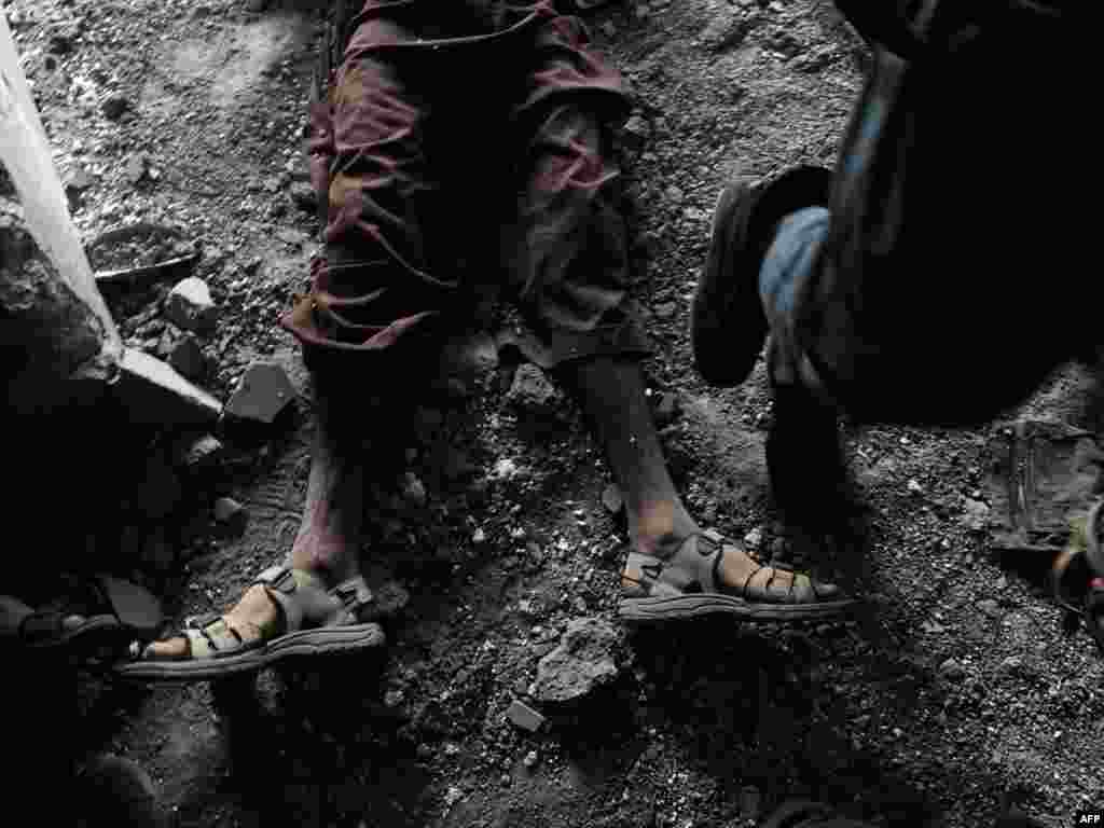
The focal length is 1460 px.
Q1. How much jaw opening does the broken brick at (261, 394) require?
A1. 0.06 meters

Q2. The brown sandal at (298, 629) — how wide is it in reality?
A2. 0.09 meters

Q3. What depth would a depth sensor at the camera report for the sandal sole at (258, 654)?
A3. 1.43 meters

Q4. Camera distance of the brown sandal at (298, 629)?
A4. 1.47 meters

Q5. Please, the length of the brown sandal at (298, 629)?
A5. 0.27 meters

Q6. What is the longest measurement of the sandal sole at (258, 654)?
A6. 0.27 meters

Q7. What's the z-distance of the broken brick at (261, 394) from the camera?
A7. 1.60 meters

